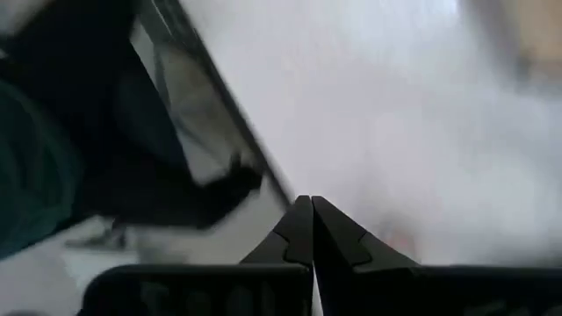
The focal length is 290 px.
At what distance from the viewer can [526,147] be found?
234 mm

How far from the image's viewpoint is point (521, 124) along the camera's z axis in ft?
0.758

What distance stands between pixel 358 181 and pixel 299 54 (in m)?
0.139

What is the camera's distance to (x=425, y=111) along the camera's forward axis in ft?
0.825

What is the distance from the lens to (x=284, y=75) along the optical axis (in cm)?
28.6

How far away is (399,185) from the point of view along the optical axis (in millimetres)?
274

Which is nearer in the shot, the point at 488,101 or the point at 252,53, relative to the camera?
the point at 488,101

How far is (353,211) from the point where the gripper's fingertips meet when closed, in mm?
200

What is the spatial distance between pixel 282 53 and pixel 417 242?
23.3 centimetres

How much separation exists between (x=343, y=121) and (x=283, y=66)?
8.2 cm

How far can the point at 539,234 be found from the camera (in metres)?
0.247

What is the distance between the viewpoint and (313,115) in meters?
0.286

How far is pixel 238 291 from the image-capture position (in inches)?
1.34

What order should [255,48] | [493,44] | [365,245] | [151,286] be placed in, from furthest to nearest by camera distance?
[255,48] > [493,44] > [365,245] > [151,286]

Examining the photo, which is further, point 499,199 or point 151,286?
point 499,199

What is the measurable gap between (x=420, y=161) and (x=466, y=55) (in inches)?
3.79

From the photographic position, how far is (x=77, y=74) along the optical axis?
0.394 metres

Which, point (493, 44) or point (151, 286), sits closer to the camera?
point (151, 286)

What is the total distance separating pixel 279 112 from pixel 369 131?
0.092 meters

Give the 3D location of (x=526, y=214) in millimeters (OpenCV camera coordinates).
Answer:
(215, 48, 246)

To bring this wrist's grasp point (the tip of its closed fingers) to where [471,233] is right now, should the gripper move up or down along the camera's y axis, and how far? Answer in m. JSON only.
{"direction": "down", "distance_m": 0.050}

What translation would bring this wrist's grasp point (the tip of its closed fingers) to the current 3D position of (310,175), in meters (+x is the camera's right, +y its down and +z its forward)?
(0.020, -0.001, 0.193)

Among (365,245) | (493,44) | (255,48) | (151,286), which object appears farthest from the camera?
(255,48)

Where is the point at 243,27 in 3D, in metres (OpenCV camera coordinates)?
(-0.039, -0.135, 0.289)

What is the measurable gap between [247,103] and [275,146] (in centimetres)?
5.5

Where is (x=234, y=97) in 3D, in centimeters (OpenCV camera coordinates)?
(-5.2, -6.8, 31.1)

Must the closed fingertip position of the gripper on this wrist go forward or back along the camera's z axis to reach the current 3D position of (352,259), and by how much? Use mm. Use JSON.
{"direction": "back", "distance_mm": 48}
